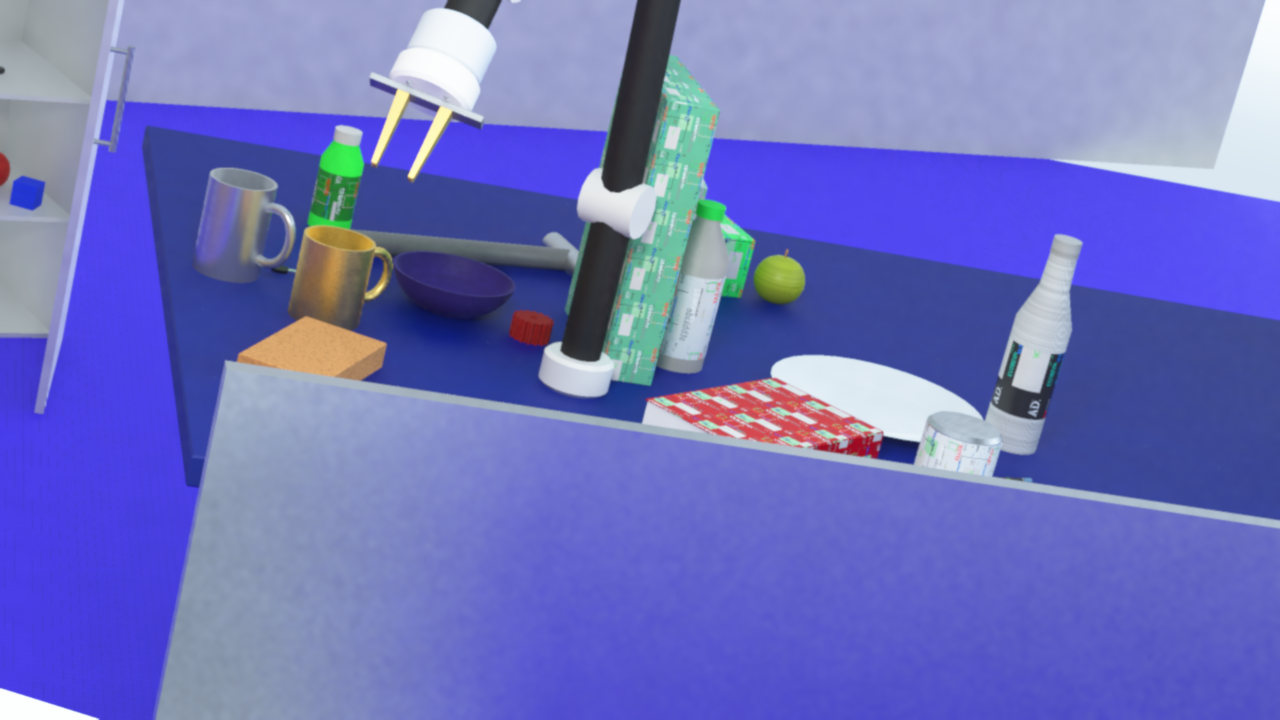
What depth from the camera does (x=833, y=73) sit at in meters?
7.341

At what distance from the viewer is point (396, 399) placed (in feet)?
7.620

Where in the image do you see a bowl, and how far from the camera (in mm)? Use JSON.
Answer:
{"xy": [452, 284], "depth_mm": 3084}

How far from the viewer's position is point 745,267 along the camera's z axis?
3.318 m

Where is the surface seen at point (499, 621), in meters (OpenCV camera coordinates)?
(-0.117, 0.218, 2.413)

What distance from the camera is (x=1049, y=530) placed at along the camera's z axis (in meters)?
2.485

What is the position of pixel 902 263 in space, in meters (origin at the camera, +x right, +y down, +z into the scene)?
(0.331, -0.122, 3.640)

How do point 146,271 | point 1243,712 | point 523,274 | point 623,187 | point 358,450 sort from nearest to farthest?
1. point 358,450
2. point 1243,712
3. point 623,187
4. point 523,274
5. point 146,271

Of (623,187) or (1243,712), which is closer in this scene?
(1243,712)

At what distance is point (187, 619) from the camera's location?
2356mm

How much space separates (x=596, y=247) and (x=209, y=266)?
414 mm

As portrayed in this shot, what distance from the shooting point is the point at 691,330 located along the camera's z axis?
301.2 cm

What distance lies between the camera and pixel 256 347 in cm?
271.7

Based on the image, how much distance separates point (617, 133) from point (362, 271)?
0.981 ft

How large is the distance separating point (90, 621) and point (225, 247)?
3.504 ft

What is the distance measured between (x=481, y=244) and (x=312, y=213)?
190 mm

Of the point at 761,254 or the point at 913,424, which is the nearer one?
the point at 913,424

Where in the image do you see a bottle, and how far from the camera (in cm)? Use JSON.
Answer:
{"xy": [1035, 353], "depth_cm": 300.1}

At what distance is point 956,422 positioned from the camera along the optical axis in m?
2.729
